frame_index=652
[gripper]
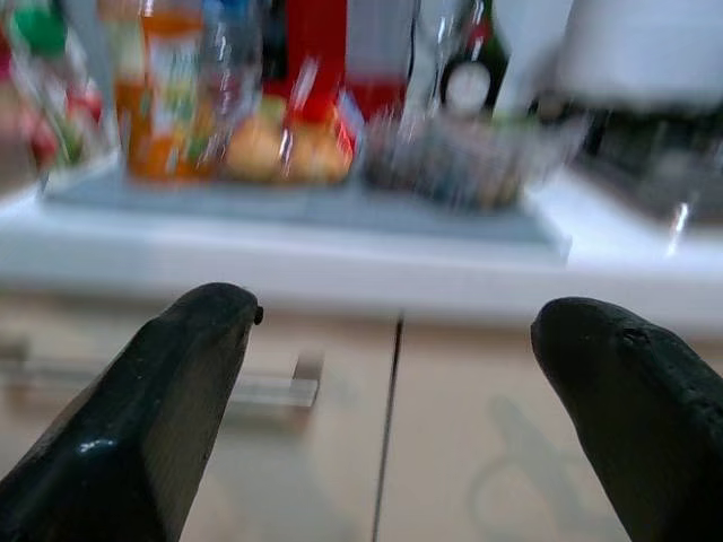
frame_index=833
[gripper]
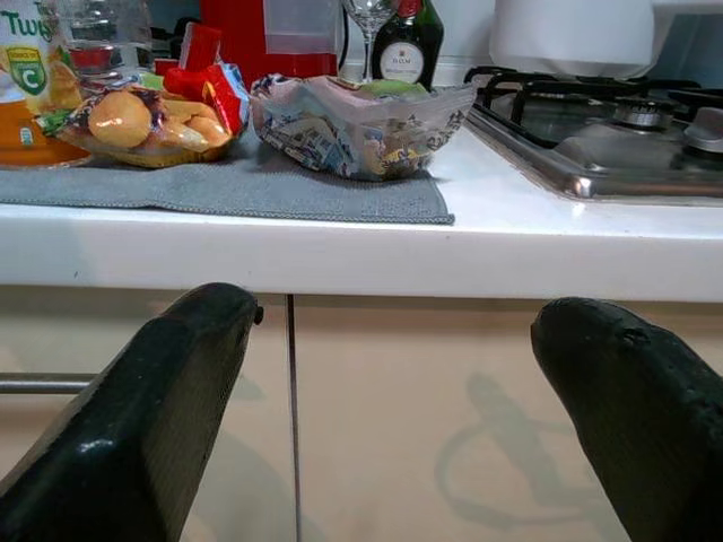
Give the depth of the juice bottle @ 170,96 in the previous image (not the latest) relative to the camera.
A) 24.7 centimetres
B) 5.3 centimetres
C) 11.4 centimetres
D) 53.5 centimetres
A
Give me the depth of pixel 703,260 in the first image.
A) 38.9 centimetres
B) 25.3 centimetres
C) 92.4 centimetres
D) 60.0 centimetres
B
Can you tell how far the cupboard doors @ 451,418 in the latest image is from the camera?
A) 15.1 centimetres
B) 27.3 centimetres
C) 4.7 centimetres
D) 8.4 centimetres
B
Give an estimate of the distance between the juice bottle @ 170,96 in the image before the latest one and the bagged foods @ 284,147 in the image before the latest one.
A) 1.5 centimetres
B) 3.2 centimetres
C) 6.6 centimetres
C
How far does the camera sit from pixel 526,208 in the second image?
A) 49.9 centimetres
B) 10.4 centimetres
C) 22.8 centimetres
C
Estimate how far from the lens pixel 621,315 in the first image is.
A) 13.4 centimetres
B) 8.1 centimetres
B
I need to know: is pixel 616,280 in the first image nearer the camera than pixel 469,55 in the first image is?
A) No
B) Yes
B
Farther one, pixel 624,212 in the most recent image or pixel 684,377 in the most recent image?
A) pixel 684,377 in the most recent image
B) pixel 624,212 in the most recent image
B
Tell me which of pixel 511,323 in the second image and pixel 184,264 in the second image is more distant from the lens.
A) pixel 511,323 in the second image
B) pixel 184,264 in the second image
A
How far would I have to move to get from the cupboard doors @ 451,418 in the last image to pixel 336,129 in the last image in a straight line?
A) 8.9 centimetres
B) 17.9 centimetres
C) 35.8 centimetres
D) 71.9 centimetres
B
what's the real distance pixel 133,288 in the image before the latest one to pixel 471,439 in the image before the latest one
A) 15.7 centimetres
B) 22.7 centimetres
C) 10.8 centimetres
B
